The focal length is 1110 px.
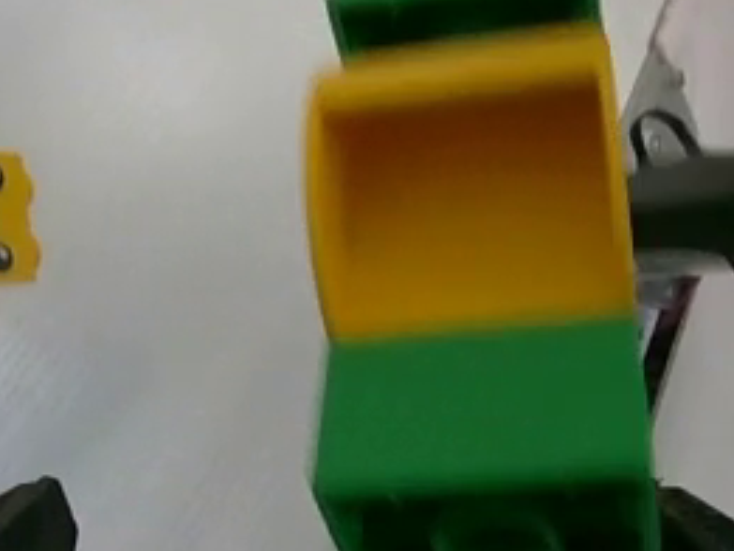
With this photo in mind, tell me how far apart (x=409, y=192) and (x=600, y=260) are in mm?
21

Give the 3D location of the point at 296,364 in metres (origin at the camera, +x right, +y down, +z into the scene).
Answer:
(-0.025, 0.032, 0.388)

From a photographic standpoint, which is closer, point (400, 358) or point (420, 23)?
point (400, 358)

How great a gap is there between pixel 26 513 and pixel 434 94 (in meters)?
0.07

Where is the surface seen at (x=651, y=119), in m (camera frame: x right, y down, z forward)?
(0.152, -0.083, 0.595)

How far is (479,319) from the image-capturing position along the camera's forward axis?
112 mm

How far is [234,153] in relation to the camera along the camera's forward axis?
37.3cm

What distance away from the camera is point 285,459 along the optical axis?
1.245 feet

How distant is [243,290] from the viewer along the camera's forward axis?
37.0 cm

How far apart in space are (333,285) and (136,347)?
0.746 ft

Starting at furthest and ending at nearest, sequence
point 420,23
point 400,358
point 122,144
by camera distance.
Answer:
point 122,144
point 420,23
point 400,358

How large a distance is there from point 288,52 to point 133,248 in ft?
0.34

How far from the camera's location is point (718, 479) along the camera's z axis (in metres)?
0.69

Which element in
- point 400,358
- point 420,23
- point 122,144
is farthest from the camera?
point 122,144

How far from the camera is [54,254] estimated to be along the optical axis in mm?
312

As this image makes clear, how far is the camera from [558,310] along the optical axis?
0.11 meters

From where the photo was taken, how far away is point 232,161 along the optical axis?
372 mm

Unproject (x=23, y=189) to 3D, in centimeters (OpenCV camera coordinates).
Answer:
(-8.3, -2.0, 27.2)

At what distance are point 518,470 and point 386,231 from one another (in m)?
0.03

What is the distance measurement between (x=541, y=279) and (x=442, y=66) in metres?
0.02

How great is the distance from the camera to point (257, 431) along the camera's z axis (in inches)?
14.54
